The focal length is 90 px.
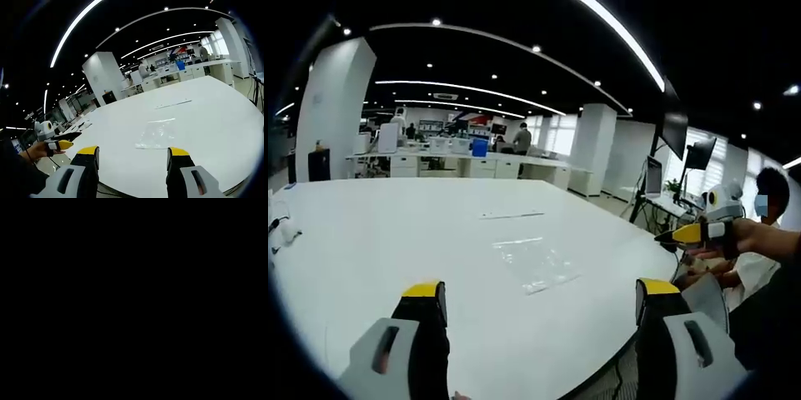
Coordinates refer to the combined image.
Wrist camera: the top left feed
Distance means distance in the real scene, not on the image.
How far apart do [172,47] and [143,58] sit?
7.603 feet

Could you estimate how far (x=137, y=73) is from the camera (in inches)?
98.13

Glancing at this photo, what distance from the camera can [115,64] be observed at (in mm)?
3148

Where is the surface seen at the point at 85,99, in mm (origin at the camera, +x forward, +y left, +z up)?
(5353, 3242, 444)

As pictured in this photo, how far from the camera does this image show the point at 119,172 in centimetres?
26.6

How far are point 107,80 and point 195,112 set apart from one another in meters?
2.695

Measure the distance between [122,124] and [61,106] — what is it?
6078 mm

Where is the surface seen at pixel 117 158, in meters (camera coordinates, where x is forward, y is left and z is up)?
(0.342, 0.067, -0.245)

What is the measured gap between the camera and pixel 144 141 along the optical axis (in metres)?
0.393

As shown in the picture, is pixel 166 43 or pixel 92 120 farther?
pixel 166 43

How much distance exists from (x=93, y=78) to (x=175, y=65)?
2795 mm

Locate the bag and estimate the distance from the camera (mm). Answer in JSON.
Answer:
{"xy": [157, 134], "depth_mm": 392}

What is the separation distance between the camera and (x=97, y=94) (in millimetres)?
3054

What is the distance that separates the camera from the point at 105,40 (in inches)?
93.49

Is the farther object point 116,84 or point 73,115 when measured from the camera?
point 73,115

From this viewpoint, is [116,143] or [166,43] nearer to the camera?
[116,143]

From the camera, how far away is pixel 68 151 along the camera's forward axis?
530 millimetres

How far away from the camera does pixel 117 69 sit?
3182mm
